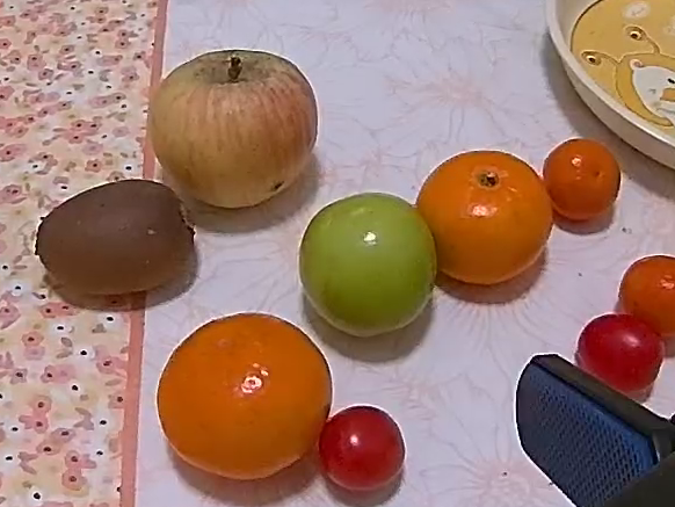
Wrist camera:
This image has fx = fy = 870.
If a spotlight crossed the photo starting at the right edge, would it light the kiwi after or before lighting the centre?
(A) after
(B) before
A

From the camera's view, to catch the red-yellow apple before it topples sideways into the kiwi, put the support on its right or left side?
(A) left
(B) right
A

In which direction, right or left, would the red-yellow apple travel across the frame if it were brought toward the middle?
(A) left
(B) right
B

